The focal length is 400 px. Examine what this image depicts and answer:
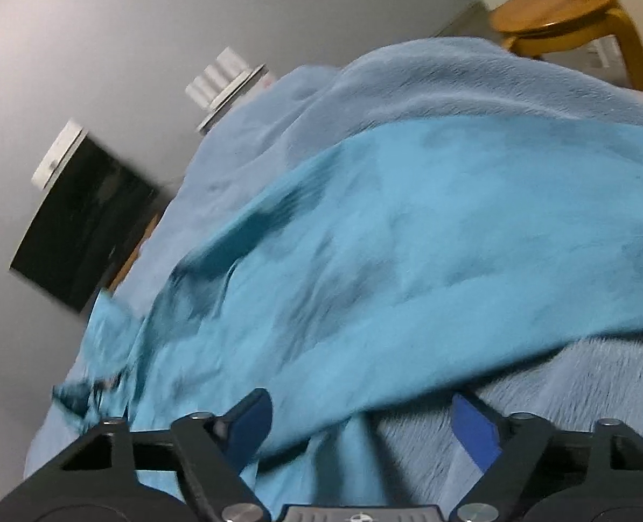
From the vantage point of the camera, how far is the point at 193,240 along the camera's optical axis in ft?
2.339

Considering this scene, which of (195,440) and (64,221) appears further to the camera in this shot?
(64,221)

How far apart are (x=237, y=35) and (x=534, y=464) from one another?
6.864 ft

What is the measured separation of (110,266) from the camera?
5.973 feet

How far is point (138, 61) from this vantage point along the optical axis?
64.04 inches

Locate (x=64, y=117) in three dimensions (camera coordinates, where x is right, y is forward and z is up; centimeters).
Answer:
(-130.1, 159.8, 74.4)

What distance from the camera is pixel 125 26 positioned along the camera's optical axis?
60.29 inches

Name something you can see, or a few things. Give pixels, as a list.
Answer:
- sleeve (466, 248)

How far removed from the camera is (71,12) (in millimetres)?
1387

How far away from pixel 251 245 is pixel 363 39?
75.73 inches

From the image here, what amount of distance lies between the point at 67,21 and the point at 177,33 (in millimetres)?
616

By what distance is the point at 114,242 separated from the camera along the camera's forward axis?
5.871ft

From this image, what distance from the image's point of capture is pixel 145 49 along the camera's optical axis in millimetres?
1614

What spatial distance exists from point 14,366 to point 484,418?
274.5 cm

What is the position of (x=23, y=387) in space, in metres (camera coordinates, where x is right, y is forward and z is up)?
(-1.960, 1.937, -0.758)

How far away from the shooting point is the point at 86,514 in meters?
0.045

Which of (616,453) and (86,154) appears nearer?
(616,453)

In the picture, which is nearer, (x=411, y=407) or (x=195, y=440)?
(x=195, y=440)
